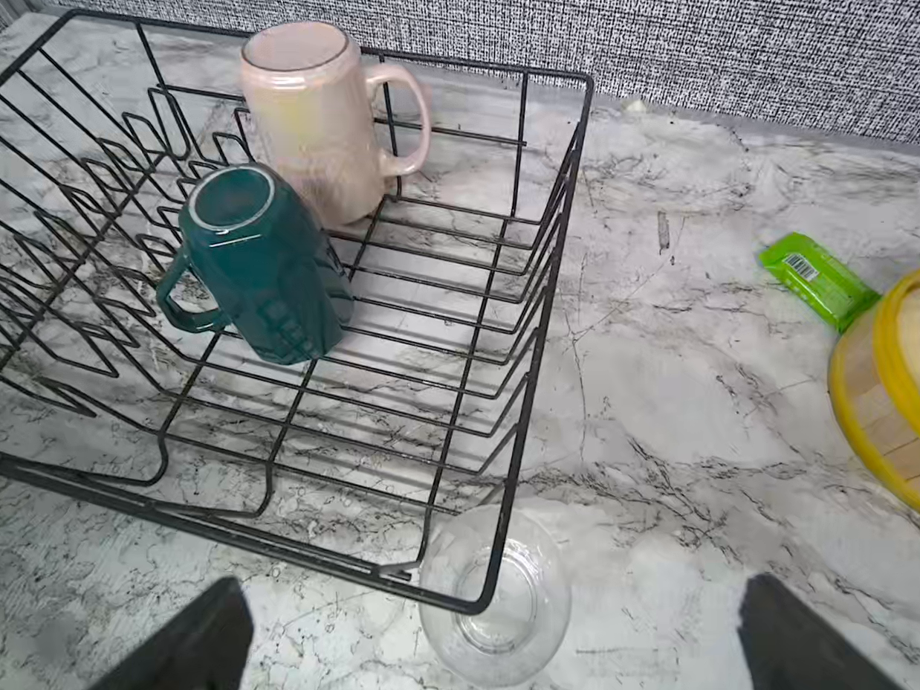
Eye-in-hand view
From the tips of the fingers, how far is it to the dark teal mug at (261, 268)?
(A) 38 cm
(B) 16 cm
(C) 59 cm
(D) 25 cm
D

In gripper coordinates, how is the pale pink mug at (315, 126) offset from the fingertips?
(A) left: 13 cm / down: 5 cm / forward: 31 cm
(B) right: 13 cm / up: 5 cm / forward: 31 cm
(C) left: 13 cm / up: 5 cm / forward: 31 cm
(D) right: 13 cm / down: 5 cm / forward: 31 cm
C

